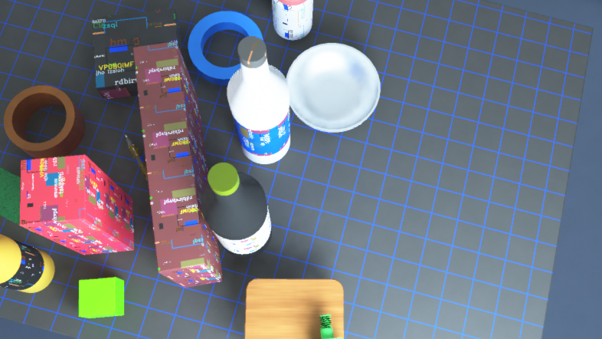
Give me the range from the camera to the bottle at 260,104. A rough figure will do. Answer: Approx. 76 cm
the depth at the cube at 101,297? A rough figure will do. Answer: Approx. 86 cm
Quick one: depth of the pen at 137,156? A rough figure will do. Answer: Approx. 95 cm
distance camera the spot at pixel 18,327
A rough figure will do. Answer: Approx. 177 cm
